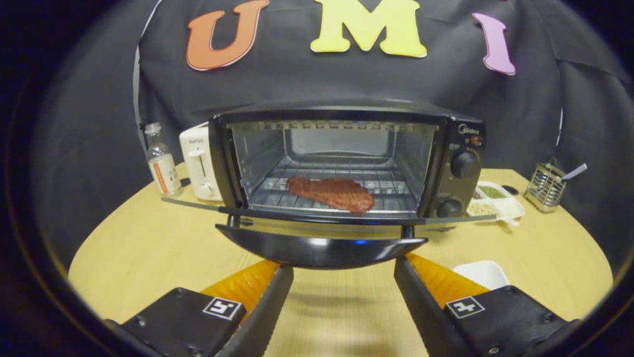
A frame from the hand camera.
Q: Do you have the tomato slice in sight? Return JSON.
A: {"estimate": false}
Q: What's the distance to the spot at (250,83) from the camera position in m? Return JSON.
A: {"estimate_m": 0.549}
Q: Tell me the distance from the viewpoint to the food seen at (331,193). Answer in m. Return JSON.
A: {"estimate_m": 0.286}
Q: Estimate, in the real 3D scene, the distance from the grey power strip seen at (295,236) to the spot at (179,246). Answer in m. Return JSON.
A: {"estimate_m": null}
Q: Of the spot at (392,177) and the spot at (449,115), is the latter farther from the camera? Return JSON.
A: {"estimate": false}
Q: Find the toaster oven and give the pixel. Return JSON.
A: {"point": [346, 162]}
